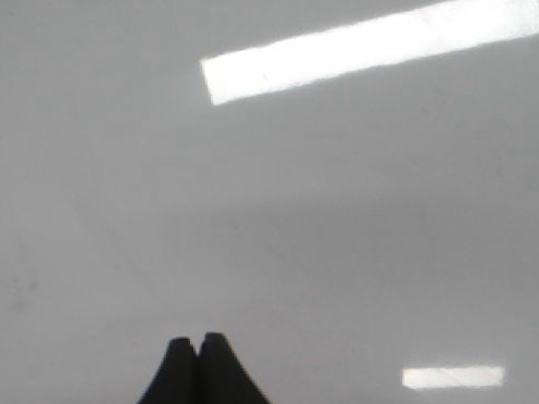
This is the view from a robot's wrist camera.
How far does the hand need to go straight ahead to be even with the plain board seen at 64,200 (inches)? 4.0 inches.
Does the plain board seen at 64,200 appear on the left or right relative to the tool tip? Left.
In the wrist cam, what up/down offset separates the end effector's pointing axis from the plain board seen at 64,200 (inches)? 0.4 inches up.
